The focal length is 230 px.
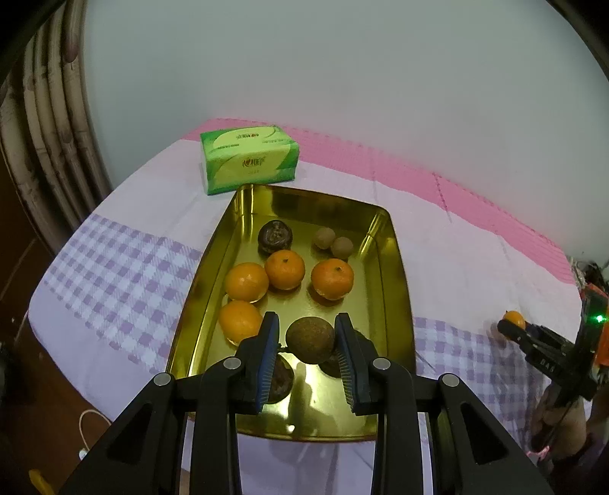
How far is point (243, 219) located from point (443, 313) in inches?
10.49

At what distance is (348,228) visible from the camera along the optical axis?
29.0cm

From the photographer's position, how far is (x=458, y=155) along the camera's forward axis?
16.57 inches

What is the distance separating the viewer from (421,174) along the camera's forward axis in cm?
44.8

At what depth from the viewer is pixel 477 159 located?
0.41m

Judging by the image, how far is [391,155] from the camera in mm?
477

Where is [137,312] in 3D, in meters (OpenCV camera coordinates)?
(-0.165, 0.054, 0.184)

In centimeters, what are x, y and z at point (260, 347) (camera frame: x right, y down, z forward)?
(-1.8, 3.6, 8.8)

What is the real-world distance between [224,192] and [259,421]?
28.1 centimetres

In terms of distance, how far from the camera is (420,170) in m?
0.46

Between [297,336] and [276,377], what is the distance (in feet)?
0.23

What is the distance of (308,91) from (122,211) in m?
0.42

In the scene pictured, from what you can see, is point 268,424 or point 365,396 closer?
point 365,396

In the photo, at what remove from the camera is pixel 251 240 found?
10.23 inches

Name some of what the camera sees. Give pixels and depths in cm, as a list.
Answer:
- green tissue pack [249, 158]: 28.4 cm
- shallow rectangular gold-coloured metal tin [393, 274]: 22.1 cm
- dark wrinkled fruit [275, 237]: 24.2 cm

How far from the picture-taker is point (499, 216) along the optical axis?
1.414ft

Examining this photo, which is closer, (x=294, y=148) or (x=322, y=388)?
(x=322, y=388)
